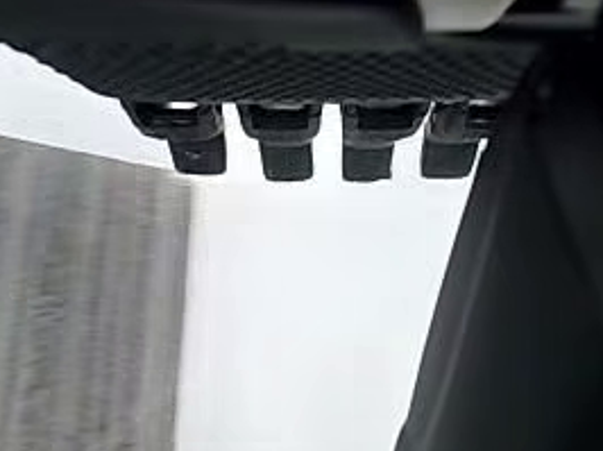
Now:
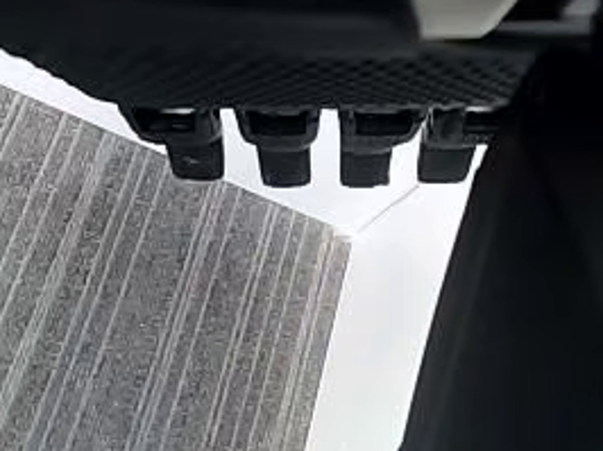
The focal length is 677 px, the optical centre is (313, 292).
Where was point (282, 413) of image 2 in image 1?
[146, 383]
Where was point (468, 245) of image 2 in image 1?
on the gripper
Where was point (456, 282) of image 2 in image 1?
on the gripper
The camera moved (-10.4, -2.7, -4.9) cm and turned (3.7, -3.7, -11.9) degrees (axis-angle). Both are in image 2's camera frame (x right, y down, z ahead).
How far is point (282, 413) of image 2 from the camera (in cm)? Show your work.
Same point in image 1: (146, 383)
Lens distortion: small
Without the rotation = (146, 383) rotated by (-3.7, 3.7, 11.9) degrees = (171, 394)
Parallax in x = 171 - 282 = -111 px
Pixels from centre = 171 - 313 = -142 px
Depth = (focal length · move right - pixels from centre · move ahead) / parallax = (677 · (-10.4) - (-142) · (-4.9)) / (-111) = (-7040.8 - 695.8) / (-111) = -7736.6 / (-111) = 69.7 cm
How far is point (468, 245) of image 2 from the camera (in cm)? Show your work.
Same point in image 1: it moves with the camera, so can't triangulate
Estimated depth ≈ 5.9 cm
